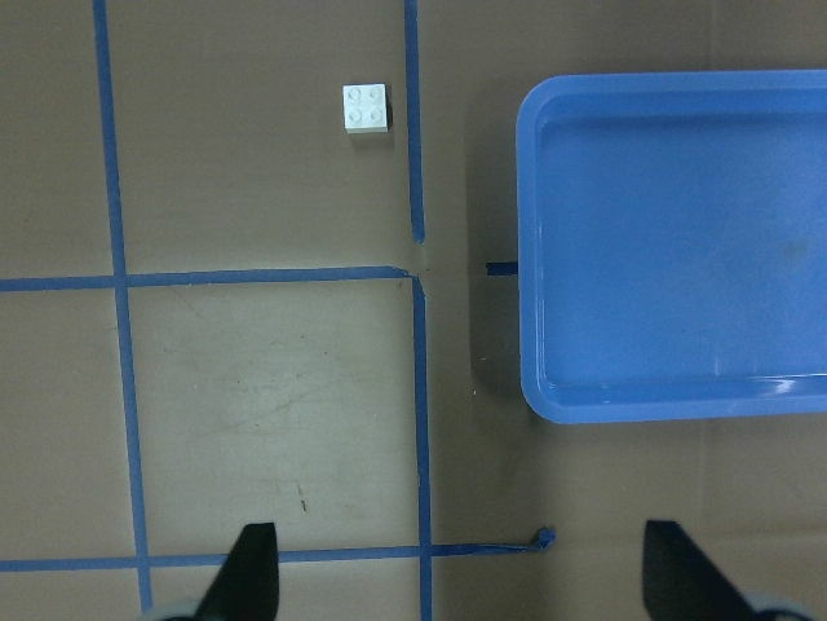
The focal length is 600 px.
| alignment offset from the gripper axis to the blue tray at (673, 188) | right 7.6 inches; up 4.8 inches |
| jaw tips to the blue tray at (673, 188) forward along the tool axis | 13.5 inches |
